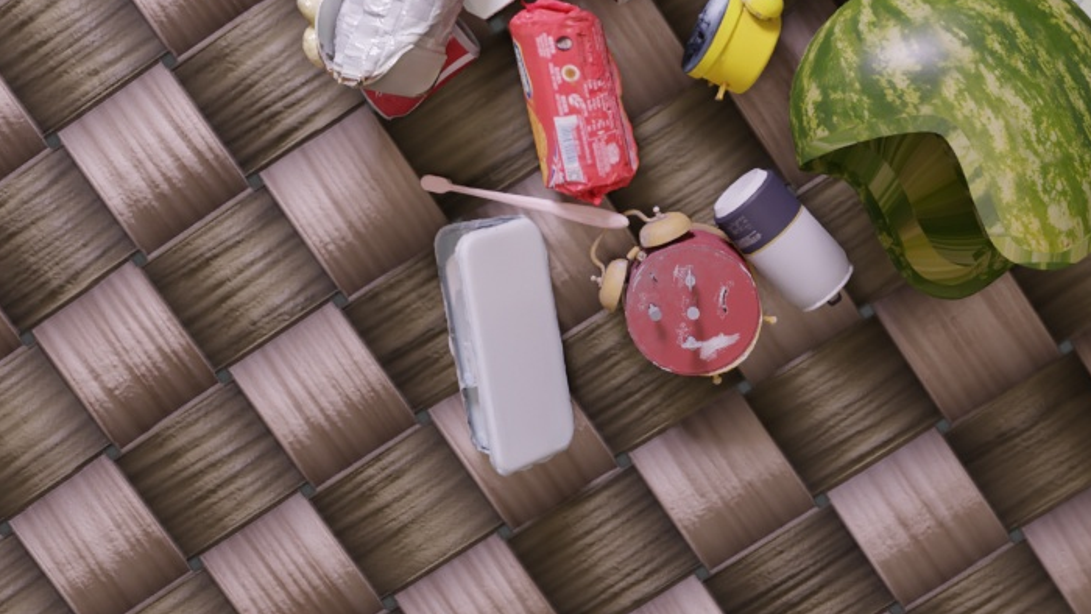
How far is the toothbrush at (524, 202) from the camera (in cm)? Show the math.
Edges: (420, 183), (629, 223)
Physical size parallel to the image plane ≈ 17.8 cm
Size in pixels = √((629 - 420)² + (223 - 183)²) = 213 px
Focal length ≈ 1430 px
Depth = focal length × physical size / size in pixels = 1430 × 17.8 / 213 = 119.5 cm
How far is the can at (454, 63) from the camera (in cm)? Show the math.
Edges: (374, 110), (475, 35)
Physical size parallel to the image plane ≈ 10.4 cm
Size in pixels = √((475 - 374)² + (110 - 35)²) = 126 px
Depth = focal length × physical size / size in pixels = 1430 × 10.4 / 126 = 118.0 cm
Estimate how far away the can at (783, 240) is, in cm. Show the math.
Edges: (732, 182), (837, 300)
Physical size parallel to the image plane ≈ 13.1 cm
Size in pixels = √((837 - 732)² + (300 - 182)²) = 158 px
Depth = focal length × physical size / size in pixels = 1430 × 13.1 / 158 = 118.6 cm
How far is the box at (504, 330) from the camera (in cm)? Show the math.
Edges: (485, 218), (525, 470)
Physical size parallel to the image plane ≈ 21.2 cm
Size in pixels = √((525 - 485)² + (470 - 218)²) = 255 px
Depth = focal length × physical size / size in pixels = 1430 × 21.2 / 255 = 118.9 cm
